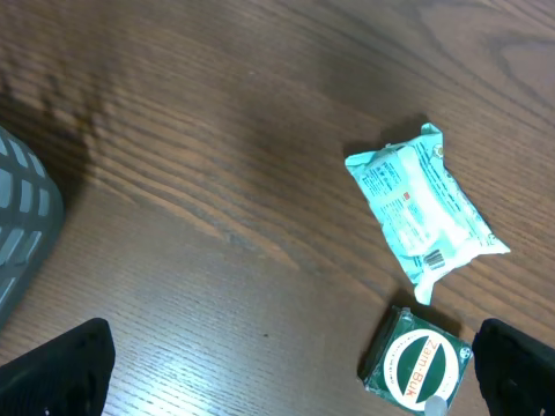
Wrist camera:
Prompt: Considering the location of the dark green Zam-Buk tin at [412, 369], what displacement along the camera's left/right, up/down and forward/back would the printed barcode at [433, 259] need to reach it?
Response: Left: 1.7cm, down: 7.8cm, back: 0.6cm.

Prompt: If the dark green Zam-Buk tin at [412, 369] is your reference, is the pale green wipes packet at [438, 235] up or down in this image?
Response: Up.

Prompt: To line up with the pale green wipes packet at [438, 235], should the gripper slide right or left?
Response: Right.

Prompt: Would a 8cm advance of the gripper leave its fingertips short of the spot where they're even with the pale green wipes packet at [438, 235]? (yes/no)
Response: Yes.

